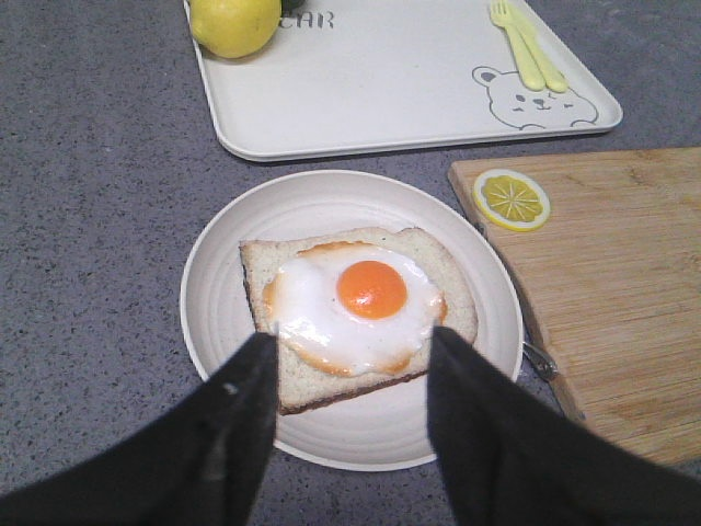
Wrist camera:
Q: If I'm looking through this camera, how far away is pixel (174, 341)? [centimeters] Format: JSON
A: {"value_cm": 30.3}
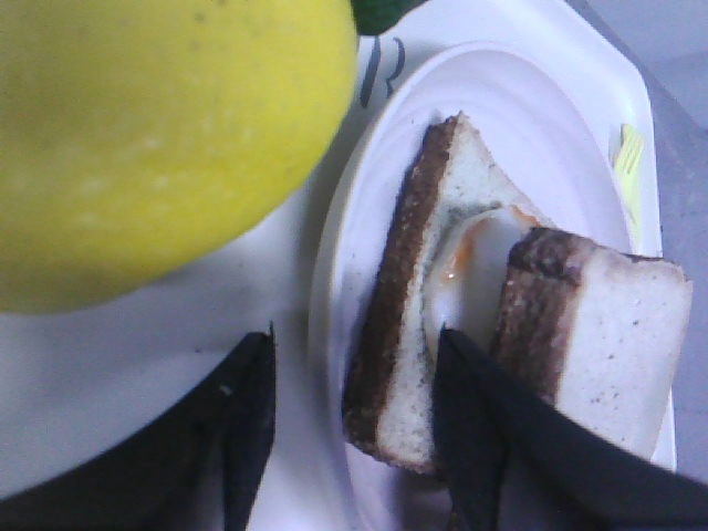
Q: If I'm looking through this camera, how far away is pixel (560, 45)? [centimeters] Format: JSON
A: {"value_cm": 28.1}
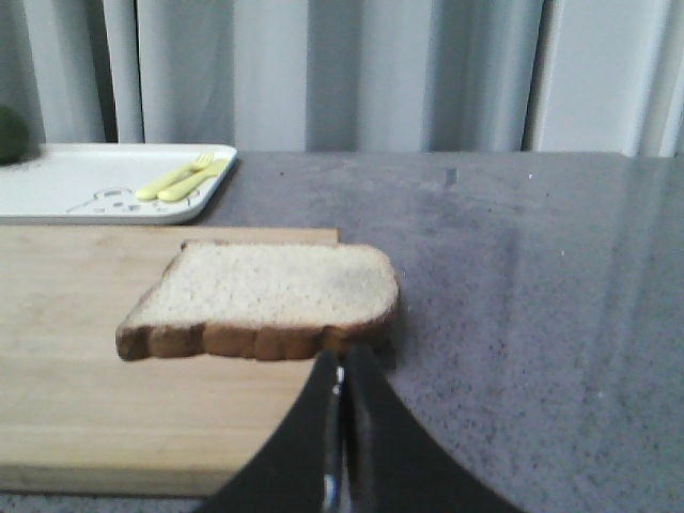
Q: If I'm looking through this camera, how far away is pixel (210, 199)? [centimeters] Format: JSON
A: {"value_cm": 54.3}
